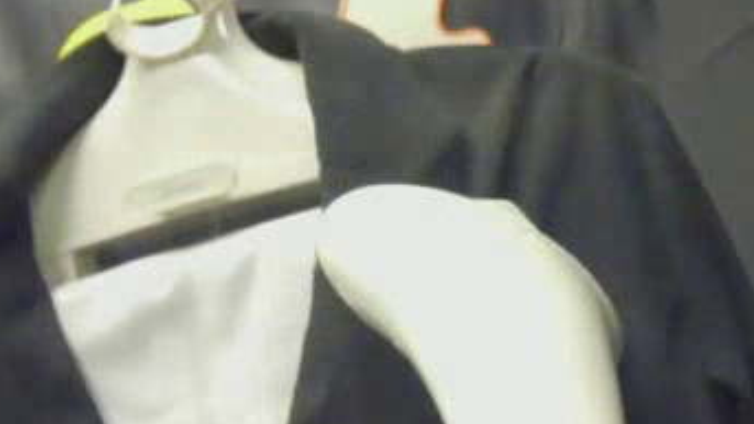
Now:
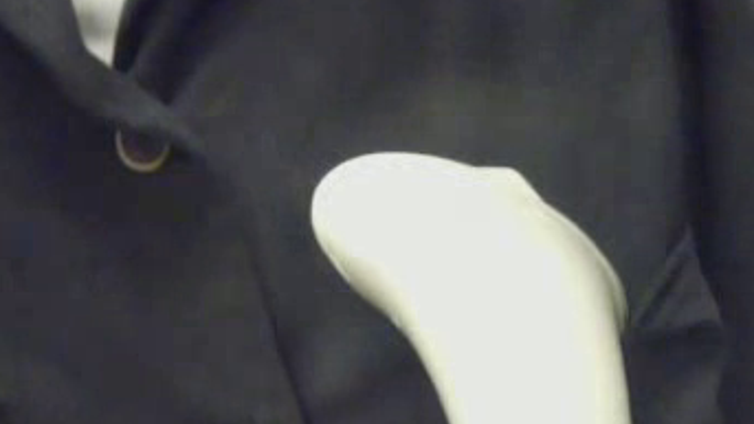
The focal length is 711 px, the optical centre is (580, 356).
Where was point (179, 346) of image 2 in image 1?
out of view
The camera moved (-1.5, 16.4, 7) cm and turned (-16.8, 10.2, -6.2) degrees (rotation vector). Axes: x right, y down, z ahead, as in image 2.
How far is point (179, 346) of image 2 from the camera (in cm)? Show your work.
Same point in image 1: out of view, so can't triangulate
Depth ≈ 18.4 cm
